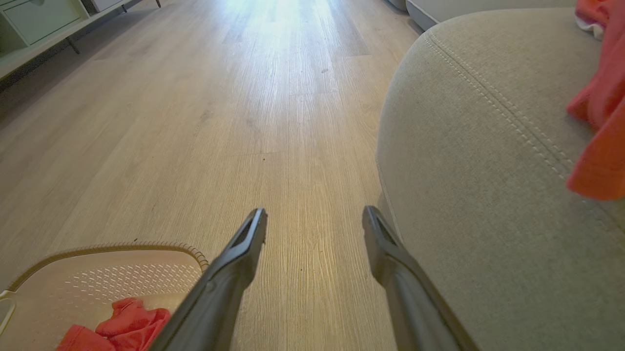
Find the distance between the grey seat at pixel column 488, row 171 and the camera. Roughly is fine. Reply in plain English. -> By my estimate, the grey seat at pixel column 488, row 171 is 185 mm from the camera.
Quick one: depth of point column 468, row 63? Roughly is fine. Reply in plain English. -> The camera depth at point column 468, row 63 is 233 mm.
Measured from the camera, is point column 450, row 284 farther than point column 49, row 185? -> no
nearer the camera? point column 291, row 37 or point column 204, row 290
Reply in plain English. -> Of the two, point column 291, row 37 and point column 204, row 290, the one nearest the camera is point column 204, row 290.
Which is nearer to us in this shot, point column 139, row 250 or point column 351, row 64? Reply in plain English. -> Measured from the camera, the closer of point column 139, row 250 and point column 351, row 64 is point column 139, row 250.
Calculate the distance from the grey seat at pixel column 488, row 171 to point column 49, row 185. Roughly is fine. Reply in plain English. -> The estimated distance from point column 49, row 185 to the grey seat at pixel column 488, row 171 is 1028 mm.
